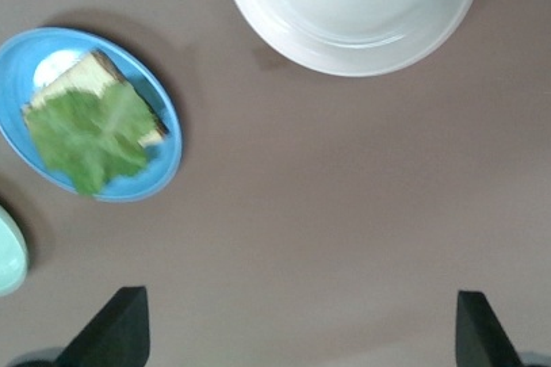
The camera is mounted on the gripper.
- depth of the lettuce near [95, 134]
Roughly is fine. Tell me briefly.
- 519 millimetres or so.
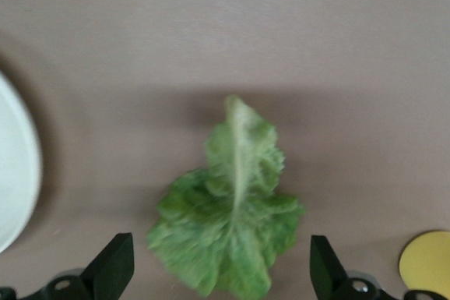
- depth of the yellow bottle near [448, 264]
Roughly is fine. Tell me briefly.
- 228 millimetres or so.
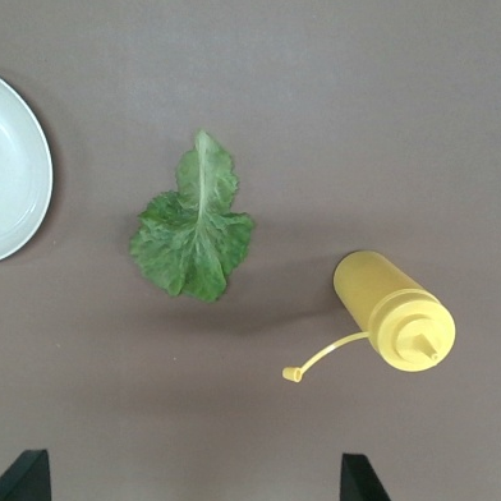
- depth of the limp lettuce near [193, 226]
Roughly is fine. Tell me briefly.
- 504 millimetres or so.
